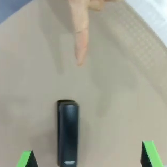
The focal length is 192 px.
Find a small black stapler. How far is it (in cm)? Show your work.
Location: (68, 133)
Opposite edges: (57, 134), (78, 134)
Size in pixels = 78 - 57 = 21 px
Actual size ≈ 3.4 cm
Depth = focal length * actual size / size in pixels = 192 * 3.4 / 21 = 31.1 cm
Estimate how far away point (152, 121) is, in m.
0.372
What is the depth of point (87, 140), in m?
0.348
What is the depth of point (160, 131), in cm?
37.4
